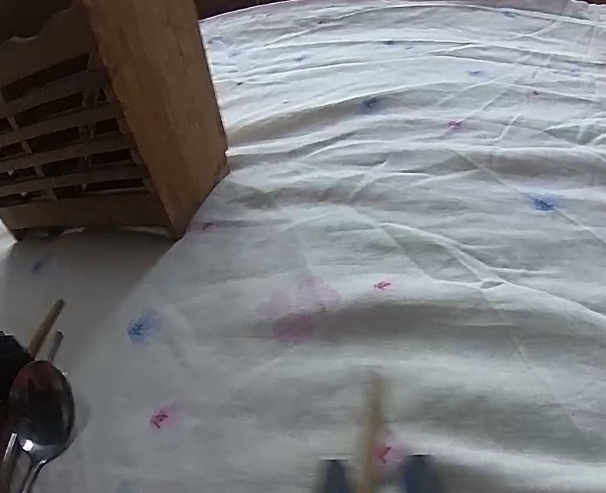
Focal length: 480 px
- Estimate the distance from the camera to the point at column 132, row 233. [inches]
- 8.6 inches.
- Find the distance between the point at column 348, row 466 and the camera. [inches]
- 4.5 inches.
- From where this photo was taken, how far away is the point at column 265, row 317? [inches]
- 6.3 inches.
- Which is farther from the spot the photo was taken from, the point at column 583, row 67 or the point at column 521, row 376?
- The point at column 583, row 67.
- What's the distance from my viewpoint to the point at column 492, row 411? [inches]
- 4.5 inches.
